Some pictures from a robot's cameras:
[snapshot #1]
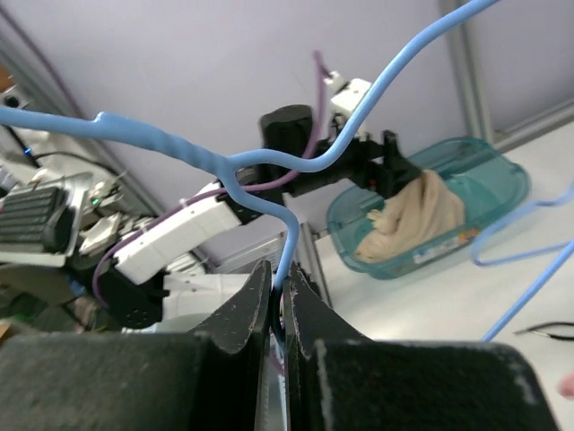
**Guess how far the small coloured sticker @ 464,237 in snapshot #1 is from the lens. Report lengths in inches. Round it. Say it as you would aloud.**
Twenty-five inches.

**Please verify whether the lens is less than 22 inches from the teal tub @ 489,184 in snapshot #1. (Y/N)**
N.

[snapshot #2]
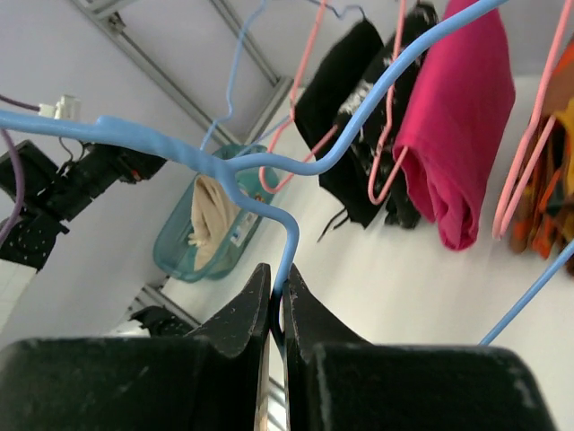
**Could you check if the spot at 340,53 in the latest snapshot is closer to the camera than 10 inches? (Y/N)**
N.

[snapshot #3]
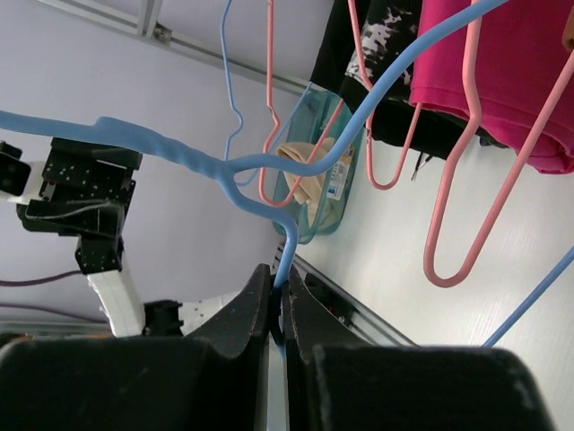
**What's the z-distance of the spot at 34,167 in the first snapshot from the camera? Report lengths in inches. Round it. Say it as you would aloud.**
Twenty-eight inches.

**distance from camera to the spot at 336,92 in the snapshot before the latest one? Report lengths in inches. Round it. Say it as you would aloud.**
Twenty inches.

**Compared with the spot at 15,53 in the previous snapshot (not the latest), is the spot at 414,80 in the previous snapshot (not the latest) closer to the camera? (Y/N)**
Y.

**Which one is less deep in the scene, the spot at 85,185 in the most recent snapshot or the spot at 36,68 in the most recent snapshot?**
The spot at 85,185 in the most recent snapshot.

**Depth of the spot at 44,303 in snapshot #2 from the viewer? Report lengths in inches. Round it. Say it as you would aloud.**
Thirty-one inches.

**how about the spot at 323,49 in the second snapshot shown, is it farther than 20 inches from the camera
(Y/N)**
Y.

